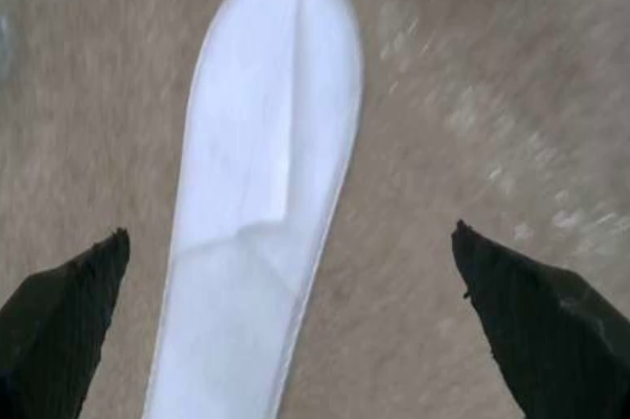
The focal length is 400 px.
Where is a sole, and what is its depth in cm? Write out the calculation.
Position in the image: (251, 261)
Opposite edges: (174, 219), (325, 242)
Size in pixels = sqrt((325 - 174)^2 + (242 - 219)^2) = 153 px
Actual size ≈ 10.1 cm
Distance from the camera = focal length * actual size / size in pixels = 400 * 10.1 / 153 = 26.4 cm
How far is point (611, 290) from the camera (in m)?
0.22
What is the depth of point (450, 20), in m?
0.24
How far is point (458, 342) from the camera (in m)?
0.23
